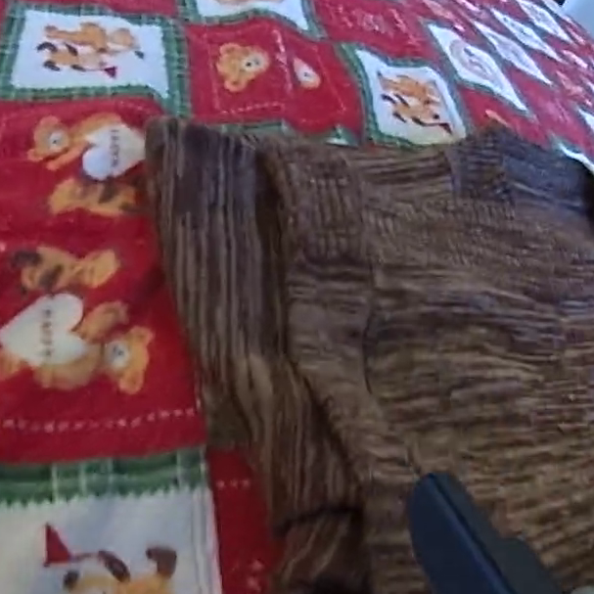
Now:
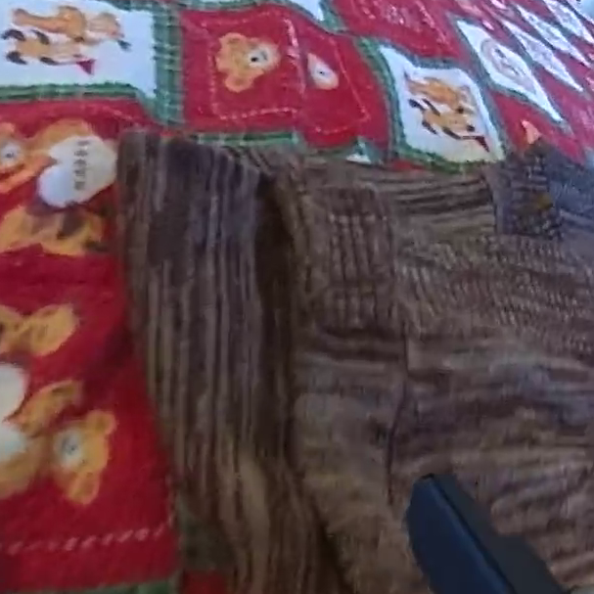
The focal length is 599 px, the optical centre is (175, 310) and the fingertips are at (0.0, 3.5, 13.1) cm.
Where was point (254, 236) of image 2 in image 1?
[254, 196]
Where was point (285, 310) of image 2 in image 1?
[279, 249]
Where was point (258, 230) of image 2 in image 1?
[257, 192]
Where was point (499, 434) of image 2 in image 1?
[453, 341]
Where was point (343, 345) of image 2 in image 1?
[324, 271]
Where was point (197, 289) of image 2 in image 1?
[211, 233]
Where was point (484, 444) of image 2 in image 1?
[441, 348]
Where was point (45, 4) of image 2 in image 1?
[70, 21]
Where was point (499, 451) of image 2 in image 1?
[453, 354]
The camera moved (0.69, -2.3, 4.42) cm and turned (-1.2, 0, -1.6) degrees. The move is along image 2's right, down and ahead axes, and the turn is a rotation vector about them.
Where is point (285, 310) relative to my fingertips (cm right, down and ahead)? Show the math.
Same point in image 1: (279, 249)
Lens distortion: small
With the camera's turn undone = (279, 249) rotated by (1.2, 0, 1.6) degrees = (281, 239)
Disparity in y = 239 - 310 = -71 px
Pixels from centre = 239 - 310 = -71 px
Depth = (focal length * move down - pixels from centre * move ahead) / disparity = (599 * (-2.3) - (-71) * 4.42) / (-71) = (-1377.7 - (-313.82)) / (-71) = -1063.88 / (-71) = 15.0 cm
Right of the camera = (x - centre x) * depth / focal length = (285 - 175) * 15.0 / 599 = 2.8 cm
Down from the camera = (y - centre y) * depth / focal length = (310 - 310) * 15.0 / 599 = 0.0 cm
Offset = (right, down, depth) - fingertips = (2.8, 0.0, 15.0) - (0.0, 3.5, 13.1) = (2.8, -3.5, 1.9) cm
Would the fingertips close on that exact spot? no
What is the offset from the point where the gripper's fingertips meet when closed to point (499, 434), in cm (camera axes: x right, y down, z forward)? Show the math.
Same point in image 1: (453, 341)
Lens distortion: too large to triangulate
Depth ≈ 14.2 cm
Right of the camera ≈ 8.7 cm
Down from the camera ≈ 3.3 cm
Offset = (right, down, depth) - fingertips = (8.7, 3.3, 14.2) - (0.0, 3.5, 13.1) = (8.7, -0.2, 1.1) cm
Would the fingertips close on that exact spot? no
